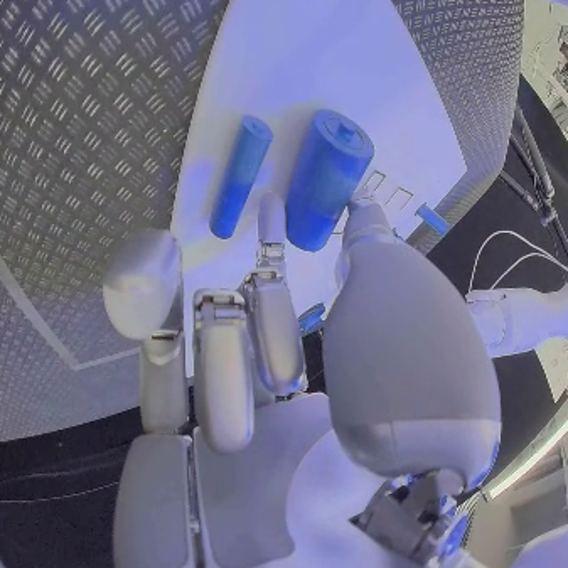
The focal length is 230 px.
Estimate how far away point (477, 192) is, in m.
0.506
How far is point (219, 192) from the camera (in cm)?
9.6
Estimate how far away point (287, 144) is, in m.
0.108
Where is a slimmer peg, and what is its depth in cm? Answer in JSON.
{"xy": [238, 174], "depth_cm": 8.8}
